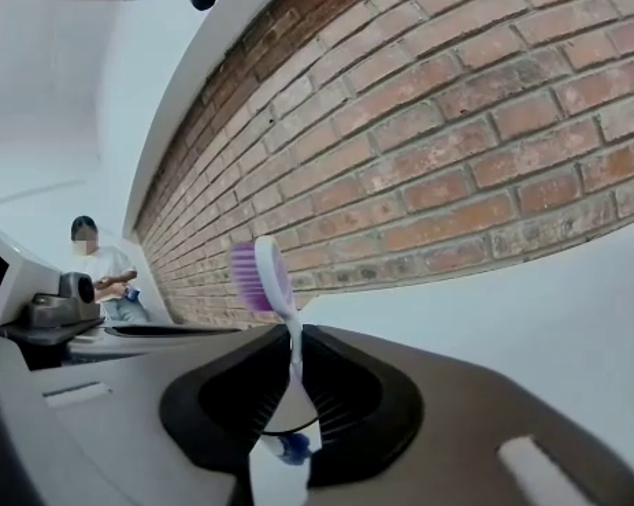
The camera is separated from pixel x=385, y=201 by 35 cm.
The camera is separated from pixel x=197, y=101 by 50 cm.
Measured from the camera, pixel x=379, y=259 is 40 cm away.
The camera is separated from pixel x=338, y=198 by 39 cm.
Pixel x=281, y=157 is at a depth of 43 cm.
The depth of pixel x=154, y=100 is 40 cm.
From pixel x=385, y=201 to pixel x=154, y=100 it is 70 cm.
